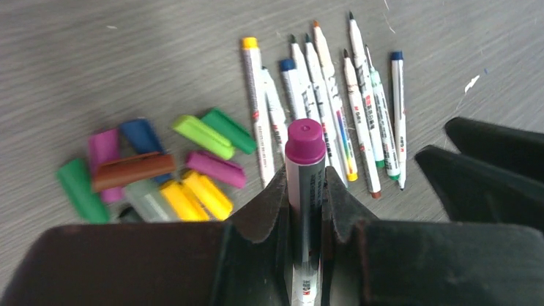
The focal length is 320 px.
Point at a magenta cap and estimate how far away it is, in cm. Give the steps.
Pixel: (304, 148)
Edges: (305, 118), (305, 164)
Apparent size = 164 - 118 = 46 px
Physical size ≈ 1.1 cm
Depth = focal length × physical size / apparent size = 320 × 1.1 / 46 = 7.7 cm
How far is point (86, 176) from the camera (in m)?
0.17
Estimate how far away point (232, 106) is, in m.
0.22
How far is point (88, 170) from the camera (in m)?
0.18
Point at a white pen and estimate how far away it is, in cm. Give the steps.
Pixel: (356, 104)
Edges: (344, 50), (377, 197)
Apparent size = √((377 - 344)² + (197 - 50)²) = 151 px
Physical size ≈ 13.3 cm
Depth = focal length × physical size / apparent size = 320 × 13.3 / 151 = 28.2 cm
